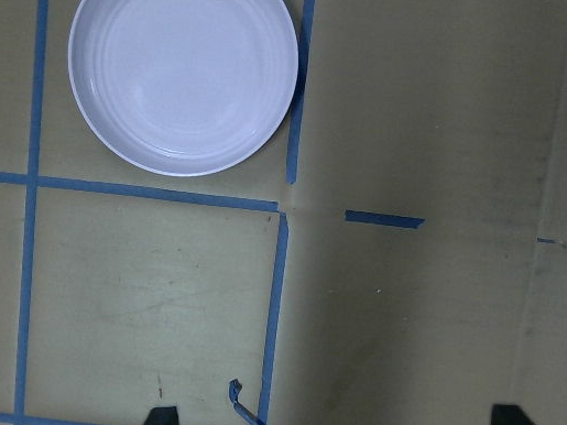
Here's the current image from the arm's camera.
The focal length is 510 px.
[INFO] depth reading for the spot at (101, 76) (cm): 46.9
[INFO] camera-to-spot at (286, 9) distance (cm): 44.4
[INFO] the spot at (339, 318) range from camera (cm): 49.0
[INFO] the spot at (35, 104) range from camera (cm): 48.3
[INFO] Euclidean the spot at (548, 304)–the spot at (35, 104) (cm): 52.2
